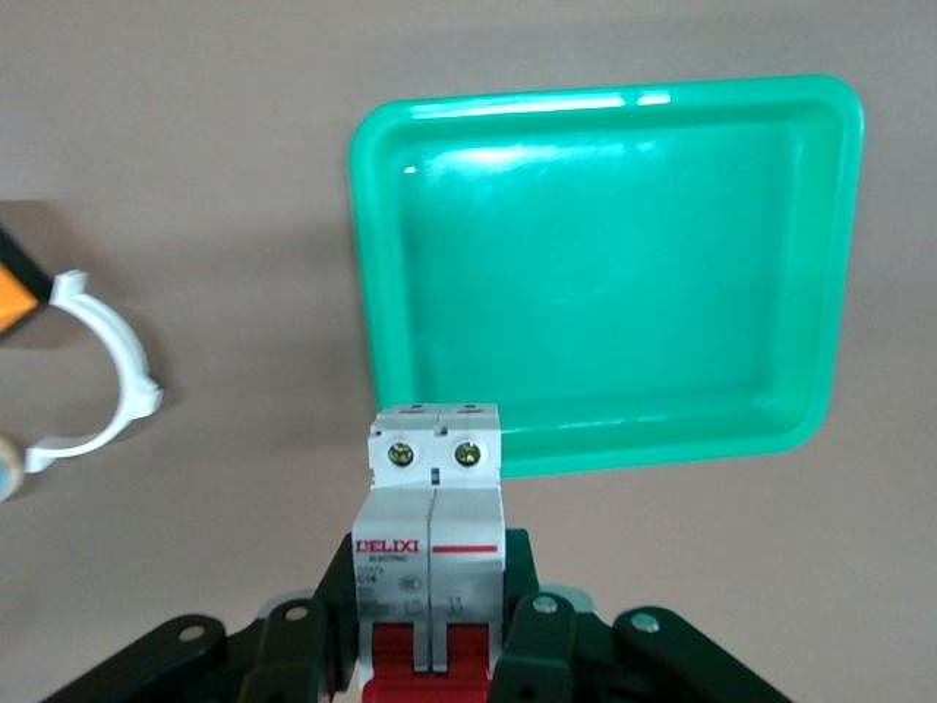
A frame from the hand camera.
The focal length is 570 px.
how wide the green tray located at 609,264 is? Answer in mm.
335
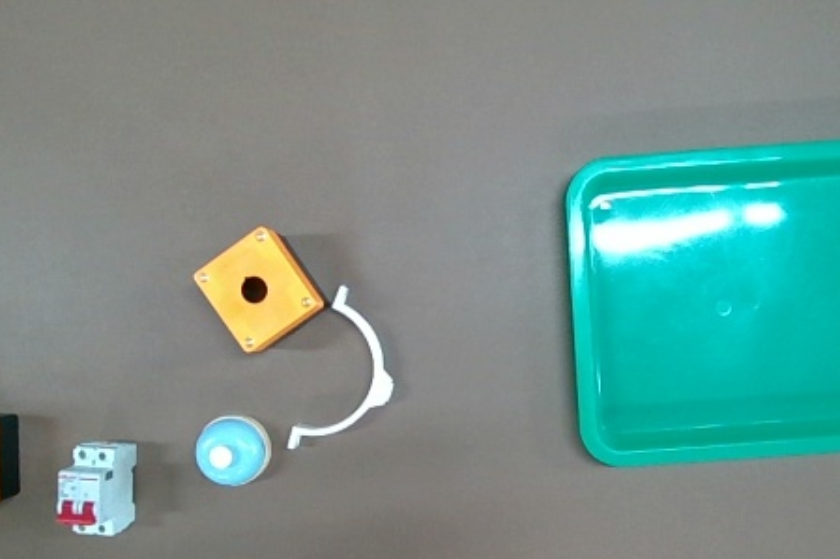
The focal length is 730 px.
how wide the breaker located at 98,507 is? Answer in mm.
60
